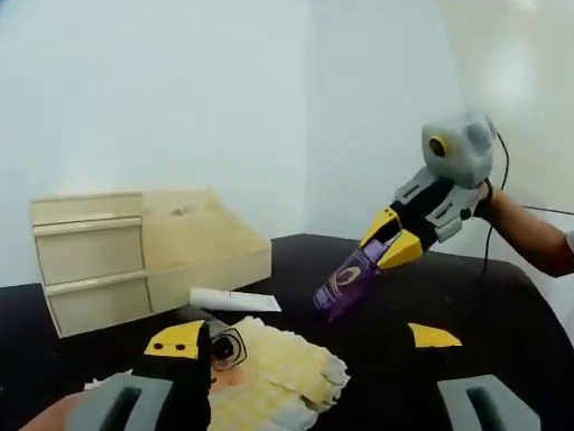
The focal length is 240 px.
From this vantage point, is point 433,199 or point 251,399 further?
point 433,199

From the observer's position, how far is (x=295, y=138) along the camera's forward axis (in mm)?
752

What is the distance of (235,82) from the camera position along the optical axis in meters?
0.553

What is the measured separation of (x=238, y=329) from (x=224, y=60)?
0.612 meters

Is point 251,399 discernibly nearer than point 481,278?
Yes

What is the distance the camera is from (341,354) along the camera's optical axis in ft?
0.630

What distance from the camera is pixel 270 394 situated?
0.396 feet

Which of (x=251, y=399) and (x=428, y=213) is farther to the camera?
(x=428, y=213)

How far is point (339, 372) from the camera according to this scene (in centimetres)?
16.0

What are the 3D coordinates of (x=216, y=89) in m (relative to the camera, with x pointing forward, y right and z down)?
(0.514, -0.177, -0.313)

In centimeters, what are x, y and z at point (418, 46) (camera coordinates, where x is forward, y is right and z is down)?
(50.4, 39.3, -52.2)

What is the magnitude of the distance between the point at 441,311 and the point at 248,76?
2.259 ft

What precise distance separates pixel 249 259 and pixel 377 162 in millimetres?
489

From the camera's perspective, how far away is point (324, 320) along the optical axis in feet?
0.843

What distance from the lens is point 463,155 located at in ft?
0.575

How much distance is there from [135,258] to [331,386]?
22.9 cm

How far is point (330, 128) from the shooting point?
735mm

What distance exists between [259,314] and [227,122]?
46.9 cm

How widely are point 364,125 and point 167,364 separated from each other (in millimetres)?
734

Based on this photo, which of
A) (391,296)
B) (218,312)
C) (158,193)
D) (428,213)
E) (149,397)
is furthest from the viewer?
(158,193)

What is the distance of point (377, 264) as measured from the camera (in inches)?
8.64

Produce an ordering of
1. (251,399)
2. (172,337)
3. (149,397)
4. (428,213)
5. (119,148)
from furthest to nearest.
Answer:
(119,148) > (428,213) > (251,399) > (172,337) > (149,397)

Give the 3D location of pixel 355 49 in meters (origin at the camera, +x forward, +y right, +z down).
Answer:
(0.637, 0.224, -0.563)
